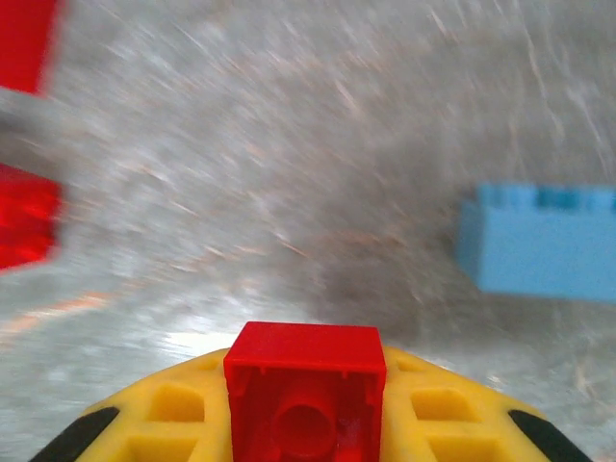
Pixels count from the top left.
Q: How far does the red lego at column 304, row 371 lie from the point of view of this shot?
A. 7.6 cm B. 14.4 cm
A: A. 7.6 cm
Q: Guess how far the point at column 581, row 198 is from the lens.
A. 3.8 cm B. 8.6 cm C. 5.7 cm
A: B. 8.6 cm
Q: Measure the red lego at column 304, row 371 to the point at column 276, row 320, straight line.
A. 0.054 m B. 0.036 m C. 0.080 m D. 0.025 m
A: A. 0.054 m
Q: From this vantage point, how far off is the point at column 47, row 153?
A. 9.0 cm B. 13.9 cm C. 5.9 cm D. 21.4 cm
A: B. 13.9 cm
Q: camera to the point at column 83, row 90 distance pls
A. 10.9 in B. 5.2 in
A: B. 5.2 in
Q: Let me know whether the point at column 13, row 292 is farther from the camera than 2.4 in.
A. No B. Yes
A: B. Yes
